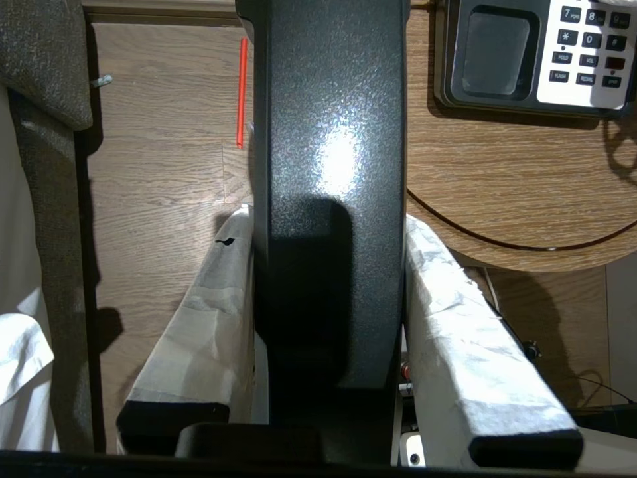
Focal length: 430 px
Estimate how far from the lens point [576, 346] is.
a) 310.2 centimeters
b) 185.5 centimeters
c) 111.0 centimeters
c) 111.0 centimeters
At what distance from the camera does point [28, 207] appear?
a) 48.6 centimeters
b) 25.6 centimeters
a) 48.6 centimeters
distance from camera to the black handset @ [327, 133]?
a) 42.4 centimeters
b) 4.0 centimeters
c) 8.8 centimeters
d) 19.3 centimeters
c) 8.8 centimeters
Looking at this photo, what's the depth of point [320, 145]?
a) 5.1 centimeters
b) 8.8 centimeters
b) 8.8 centimeters
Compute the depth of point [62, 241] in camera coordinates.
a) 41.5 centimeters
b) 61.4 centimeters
b) 61.4 centimeters
